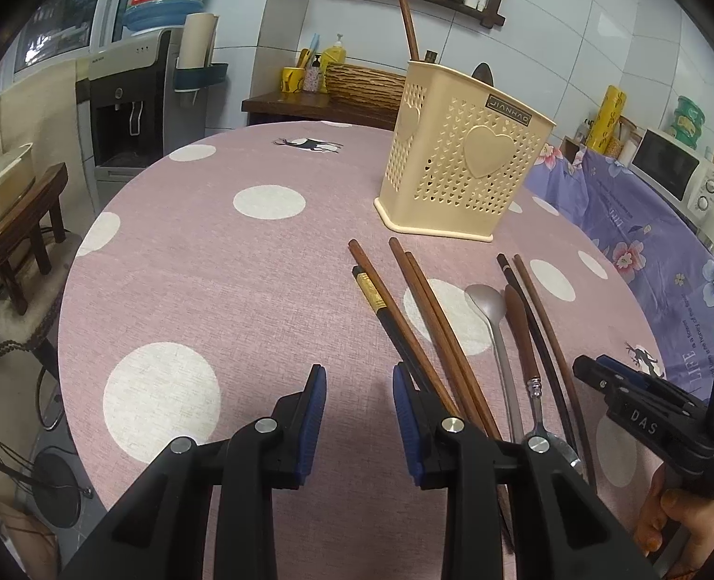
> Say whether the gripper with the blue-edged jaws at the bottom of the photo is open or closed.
It is open.
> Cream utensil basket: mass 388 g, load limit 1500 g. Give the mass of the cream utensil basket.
The cream utensil basket has a mass of 388 g.
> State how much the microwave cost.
Can't tell from the photo.
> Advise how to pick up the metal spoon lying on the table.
Grip it by the handle.
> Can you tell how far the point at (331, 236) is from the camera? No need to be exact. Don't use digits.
two hundred thirty-five millimetres
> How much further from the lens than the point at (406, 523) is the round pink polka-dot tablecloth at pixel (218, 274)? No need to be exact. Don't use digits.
eighty-three millimetres
